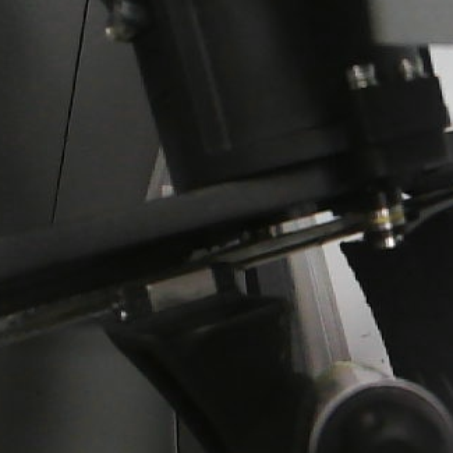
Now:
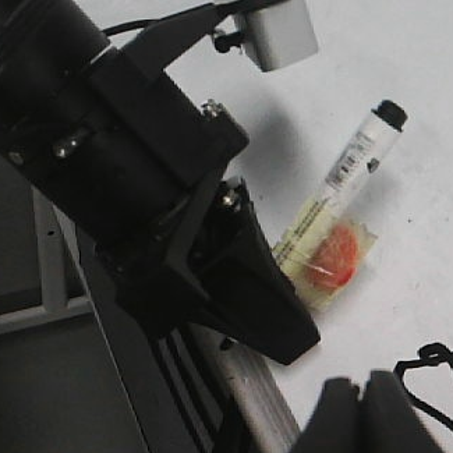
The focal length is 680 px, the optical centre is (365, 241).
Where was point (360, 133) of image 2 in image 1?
moved
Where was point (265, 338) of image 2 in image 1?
moved
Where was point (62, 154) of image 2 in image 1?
moved
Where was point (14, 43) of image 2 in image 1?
moved
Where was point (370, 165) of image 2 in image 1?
moved
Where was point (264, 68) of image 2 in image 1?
moved
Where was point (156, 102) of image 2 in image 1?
moved
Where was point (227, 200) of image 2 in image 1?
moved
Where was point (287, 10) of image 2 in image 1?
moved
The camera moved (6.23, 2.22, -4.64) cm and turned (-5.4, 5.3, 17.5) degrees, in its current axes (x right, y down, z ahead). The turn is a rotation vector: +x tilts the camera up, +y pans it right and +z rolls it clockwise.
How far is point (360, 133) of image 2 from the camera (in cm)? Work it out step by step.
Match in image 1: it moved, so can't triangulate
Depth ~ 30.4 cm
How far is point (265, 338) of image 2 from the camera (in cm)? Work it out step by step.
Match in image 1: it moved, so can't triangulate
Depth ~ 29.1 cm
